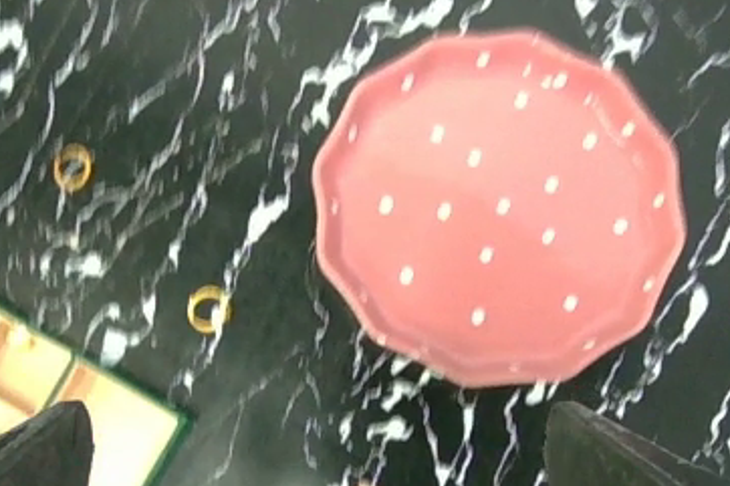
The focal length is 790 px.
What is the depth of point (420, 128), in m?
0.442
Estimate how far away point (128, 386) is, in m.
0.414
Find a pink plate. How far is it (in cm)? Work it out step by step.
Location: (499, 178)
Endpoints: (338, 125), (659, 290)
Size in the image = √((659 - 338)² + (290 - 125)²) = 361 px
Real size ≈ 19.1 cm
Distance = focal length · real size / size in the image = 790 · 19.1 / 361 = 41.8 cm
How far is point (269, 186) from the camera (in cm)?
44.8
